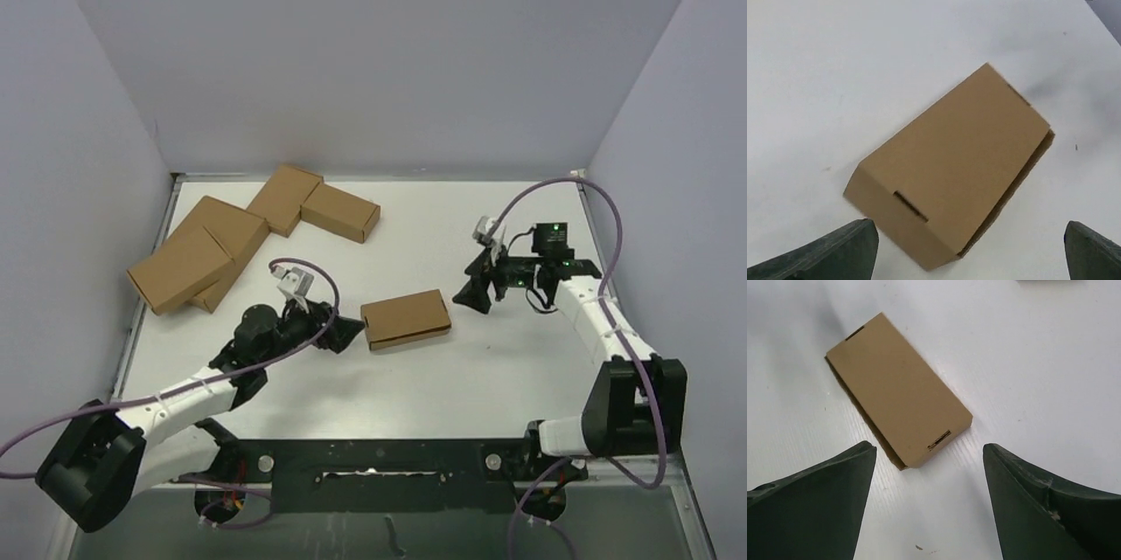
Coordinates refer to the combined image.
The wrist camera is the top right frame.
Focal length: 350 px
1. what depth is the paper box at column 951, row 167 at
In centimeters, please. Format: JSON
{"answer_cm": 27}
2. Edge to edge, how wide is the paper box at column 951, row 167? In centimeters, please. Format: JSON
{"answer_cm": 10}
